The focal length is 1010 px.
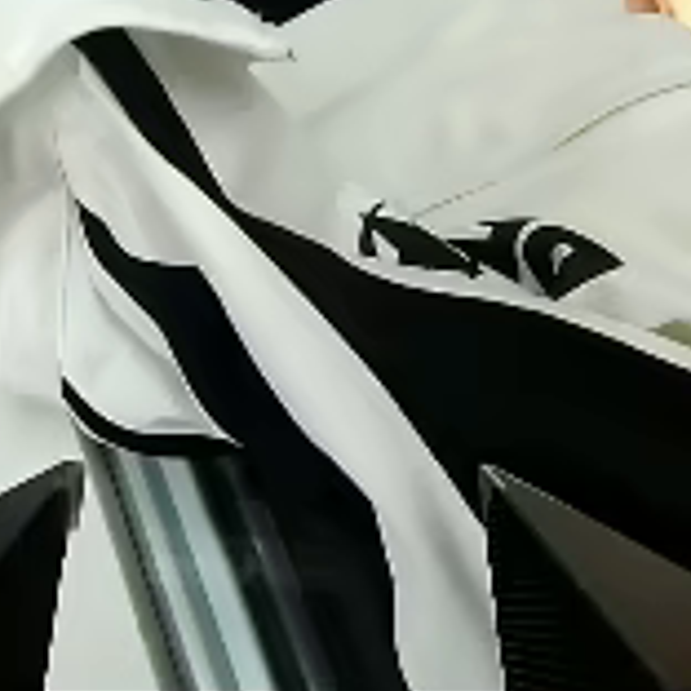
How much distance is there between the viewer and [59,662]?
1.458 ft

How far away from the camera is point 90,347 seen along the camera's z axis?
403 mm

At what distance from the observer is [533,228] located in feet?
1.286

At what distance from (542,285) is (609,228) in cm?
3.6

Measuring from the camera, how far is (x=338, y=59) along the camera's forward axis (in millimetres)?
466

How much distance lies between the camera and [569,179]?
0.413m

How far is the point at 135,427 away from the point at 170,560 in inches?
2.63

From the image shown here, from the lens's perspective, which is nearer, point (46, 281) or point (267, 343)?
point (267, 343)

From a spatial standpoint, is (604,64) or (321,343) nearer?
(321,343)

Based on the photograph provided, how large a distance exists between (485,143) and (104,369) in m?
0.185

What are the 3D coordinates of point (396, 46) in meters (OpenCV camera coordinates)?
(0.022, -0.133, 0.459)

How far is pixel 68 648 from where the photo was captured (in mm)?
445

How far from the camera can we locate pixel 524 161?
0.426m

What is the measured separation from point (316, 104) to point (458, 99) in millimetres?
64

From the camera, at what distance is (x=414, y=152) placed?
44.4cm

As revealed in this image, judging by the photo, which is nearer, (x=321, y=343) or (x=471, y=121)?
(x=321, y=343)

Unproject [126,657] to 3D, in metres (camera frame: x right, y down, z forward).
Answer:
(-0.096, 0.137, 0.436)

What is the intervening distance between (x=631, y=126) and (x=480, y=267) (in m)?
0.086

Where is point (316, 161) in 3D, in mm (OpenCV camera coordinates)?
(-12, -76, 422)

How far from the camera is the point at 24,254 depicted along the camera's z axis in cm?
39.6

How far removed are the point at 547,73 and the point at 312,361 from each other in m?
0.218
